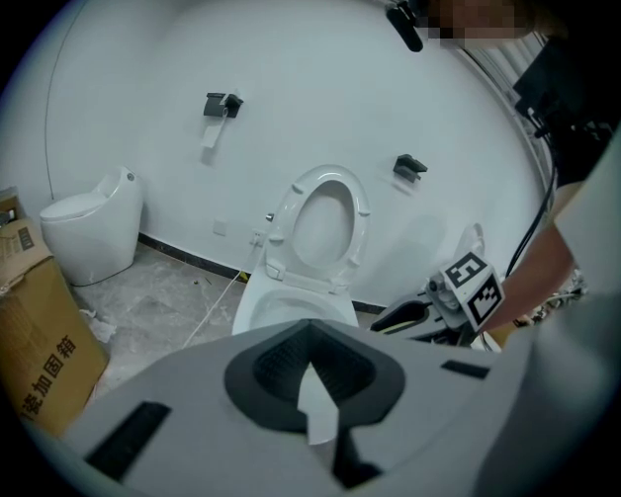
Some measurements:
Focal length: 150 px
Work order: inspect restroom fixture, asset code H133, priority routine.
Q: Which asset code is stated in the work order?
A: The asset code stated in the work order is H133.
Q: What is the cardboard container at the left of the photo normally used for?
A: It is normally used for packing, storing or shipping goods.
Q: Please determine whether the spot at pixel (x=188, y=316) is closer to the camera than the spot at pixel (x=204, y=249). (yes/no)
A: Yes
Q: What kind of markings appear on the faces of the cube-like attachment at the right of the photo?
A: Black and white square markers
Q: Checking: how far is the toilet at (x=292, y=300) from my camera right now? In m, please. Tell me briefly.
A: About 0.537 m.
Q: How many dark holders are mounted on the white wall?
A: There are two dark holders mounted on the wall.
